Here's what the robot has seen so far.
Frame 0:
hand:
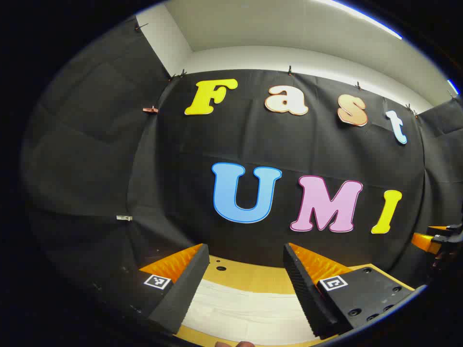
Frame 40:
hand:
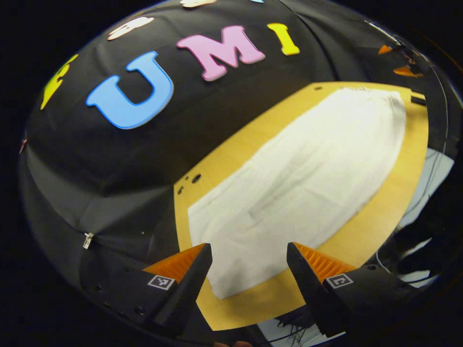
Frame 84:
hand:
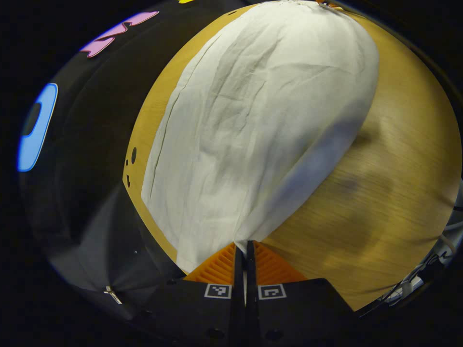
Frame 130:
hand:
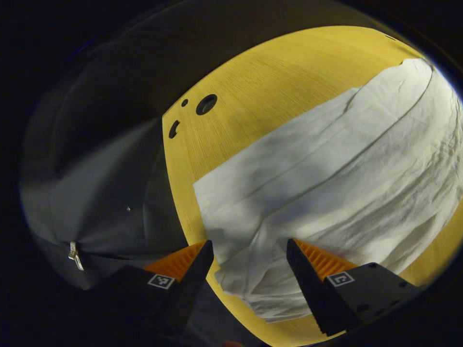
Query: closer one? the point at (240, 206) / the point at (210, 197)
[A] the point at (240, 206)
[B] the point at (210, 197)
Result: A
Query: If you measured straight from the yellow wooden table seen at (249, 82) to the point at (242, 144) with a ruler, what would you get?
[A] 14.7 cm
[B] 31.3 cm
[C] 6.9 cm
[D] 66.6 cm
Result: A
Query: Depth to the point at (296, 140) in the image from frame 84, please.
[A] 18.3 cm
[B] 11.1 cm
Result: B
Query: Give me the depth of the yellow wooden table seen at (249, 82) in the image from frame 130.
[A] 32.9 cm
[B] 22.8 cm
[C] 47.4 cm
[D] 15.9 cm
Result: B
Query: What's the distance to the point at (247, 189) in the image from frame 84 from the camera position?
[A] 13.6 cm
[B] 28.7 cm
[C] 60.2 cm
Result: A
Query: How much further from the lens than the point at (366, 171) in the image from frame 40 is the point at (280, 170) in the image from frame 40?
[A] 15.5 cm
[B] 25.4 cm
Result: A
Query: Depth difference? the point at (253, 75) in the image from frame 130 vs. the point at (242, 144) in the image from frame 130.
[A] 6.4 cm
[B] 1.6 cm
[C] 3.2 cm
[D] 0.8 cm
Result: C
